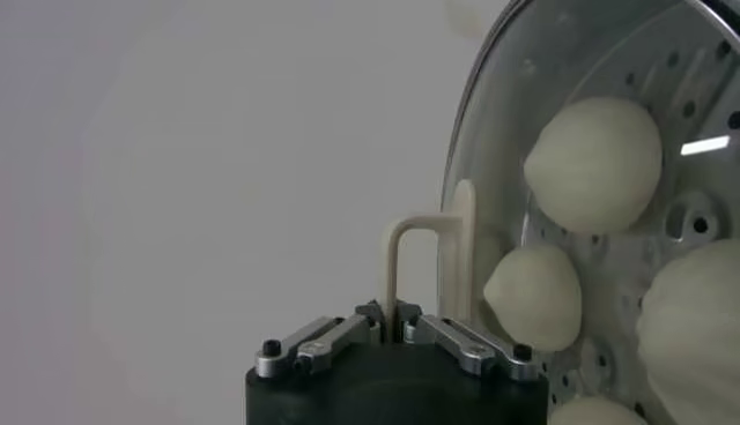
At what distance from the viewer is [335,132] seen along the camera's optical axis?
0.477 m

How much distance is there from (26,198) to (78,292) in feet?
0.420

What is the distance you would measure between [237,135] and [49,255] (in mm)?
264

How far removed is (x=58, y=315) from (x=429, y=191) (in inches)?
18.52

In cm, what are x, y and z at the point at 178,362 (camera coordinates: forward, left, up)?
(45.4, 23.2, -17.8)

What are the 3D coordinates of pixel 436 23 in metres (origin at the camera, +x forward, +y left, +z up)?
(0.486, -0.083, 0.245)

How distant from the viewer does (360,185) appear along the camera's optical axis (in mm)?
479

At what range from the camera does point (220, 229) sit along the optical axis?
0.466 meters

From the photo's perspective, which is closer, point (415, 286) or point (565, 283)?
point (565, 283)

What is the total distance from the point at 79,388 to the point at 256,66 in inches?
17.28

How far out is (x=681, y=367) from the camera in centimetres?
12.5

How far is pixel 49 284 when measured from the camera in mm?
446

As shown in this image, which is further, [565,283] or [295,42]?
[295,42]

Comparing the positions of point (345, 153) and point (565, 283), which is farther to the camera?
point (345, 153)

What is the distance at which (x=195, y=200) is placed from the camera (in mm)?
465

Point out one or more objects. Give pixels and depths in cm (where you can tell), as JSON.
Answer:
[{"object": "cover", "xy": [509, 69]}, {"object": "baozi", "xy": [592, 162], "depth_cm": 18.4}, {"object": "thin cream handle", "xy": [463, 248]}]

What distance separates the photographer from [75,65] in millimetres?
458

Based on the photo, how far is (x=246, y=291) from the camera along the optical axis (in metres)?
0.464
